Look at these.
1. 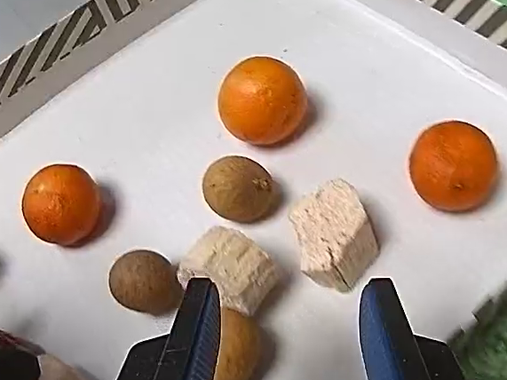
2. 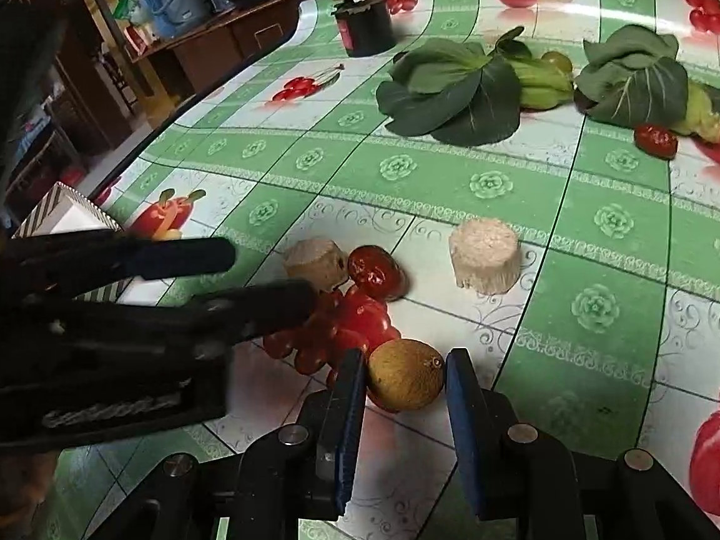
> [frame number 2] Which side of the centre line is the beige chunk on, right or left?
right
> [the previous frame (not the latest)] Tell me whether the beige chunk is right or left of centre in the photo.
right
